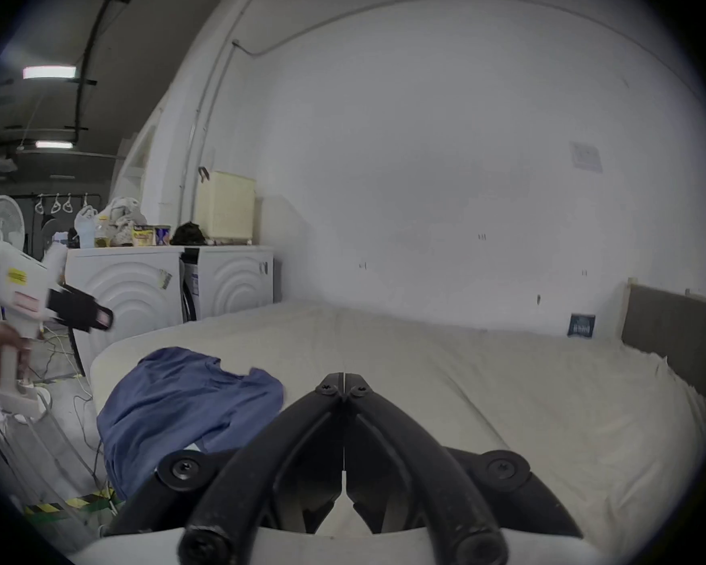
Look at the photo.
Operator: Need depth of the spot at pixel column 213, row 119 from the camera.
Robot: I'd estimate 1.51 meters.
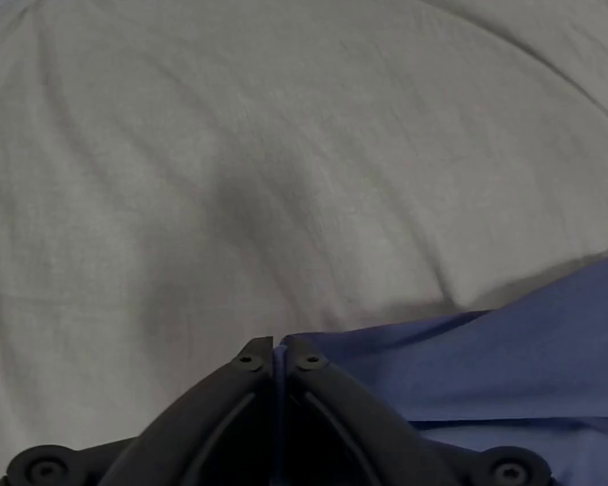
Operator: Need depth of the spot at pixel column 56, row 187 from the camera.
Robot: I'd estimate 0.17 meters.
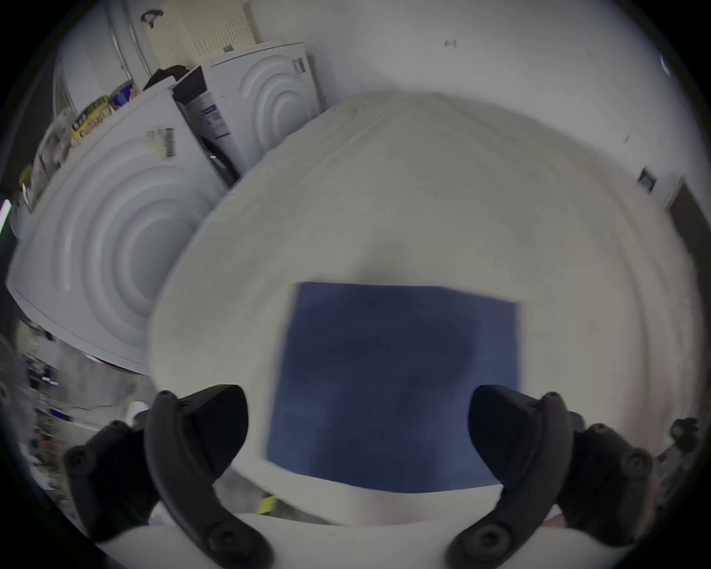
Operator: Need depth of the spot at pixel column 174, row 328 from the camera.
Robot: I'd estimate 0.23 meters.
